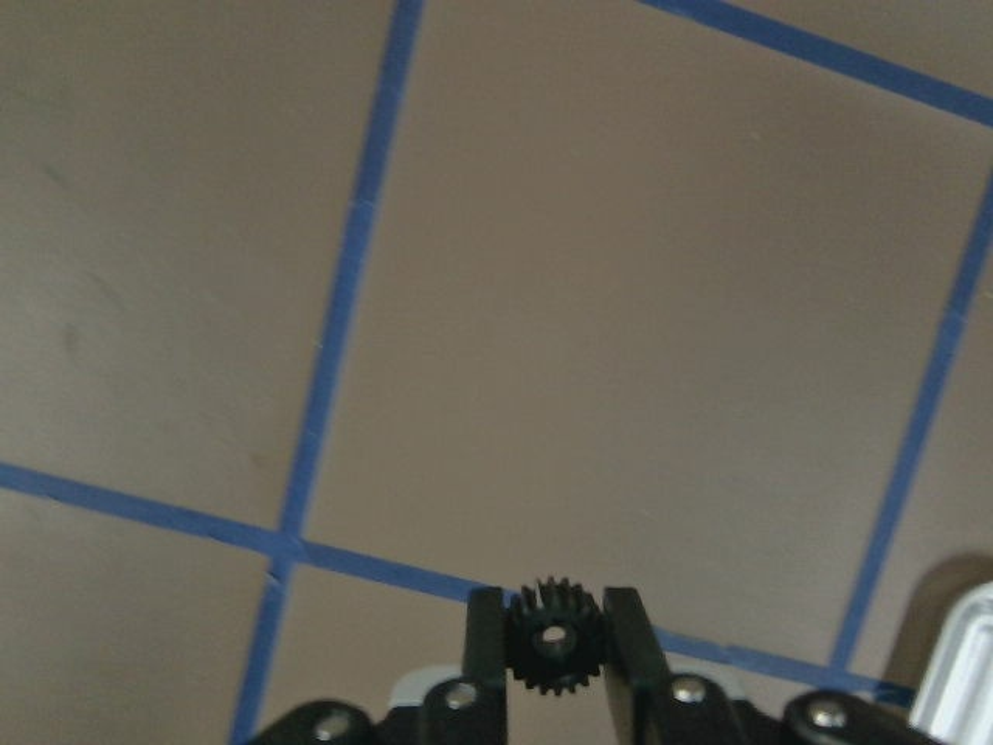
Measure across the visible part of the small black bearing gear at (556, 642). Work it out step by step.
Actual span ≈ 2.2 cm
Edges: (556, 581), (556, 694)
Span in the image = 694 - 581 = 113 px
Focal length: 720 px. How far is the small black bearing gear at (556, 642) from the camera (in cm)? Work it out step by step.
Distance = focal length × actual span / span in the image = 720 × 2.2 / 113 = 14.0 cm
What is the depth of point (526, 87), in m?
0.263
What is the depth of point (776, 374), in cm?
28.7
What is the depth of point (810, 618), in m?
0.306
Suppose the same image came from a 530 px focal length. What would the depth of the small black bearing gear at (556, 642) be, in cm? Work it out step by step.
Distance = focal length × actual span / span in the image = 530 × 2.2 / 113 = 10.3 cm
